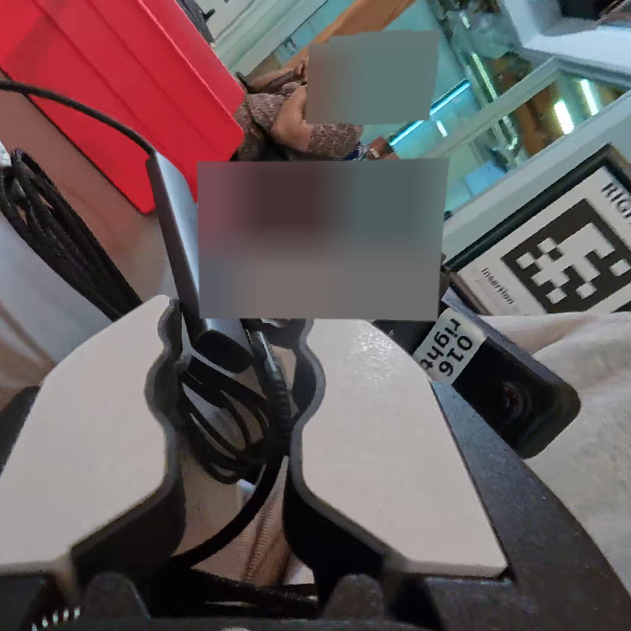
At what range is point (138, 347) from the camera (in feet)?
0.320

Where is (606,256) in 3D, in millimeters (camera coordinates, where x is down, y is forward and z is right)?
(-90, 855, 447)

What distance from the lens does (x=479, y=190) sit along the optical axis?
14.680 feet

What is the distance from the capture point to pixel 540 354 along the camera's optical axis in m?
0.400

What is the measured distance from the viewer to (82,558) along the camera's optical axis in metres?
0.058

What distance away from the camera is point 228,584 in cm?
18.0

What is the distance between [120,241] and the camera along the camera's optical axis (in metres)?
0.313

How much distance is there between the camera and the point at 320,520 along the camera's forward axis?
6.9cm

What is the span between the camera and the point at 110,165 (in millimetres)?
341

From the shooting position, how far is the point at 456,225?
308.1 cm

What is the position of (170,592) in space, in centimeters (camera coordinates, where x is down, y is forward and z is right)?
(10.6, 17.2, -5.7)

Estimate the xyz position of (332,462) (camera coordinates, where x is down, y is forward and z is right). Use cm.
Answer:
(2.4, 7.7, 0.2)
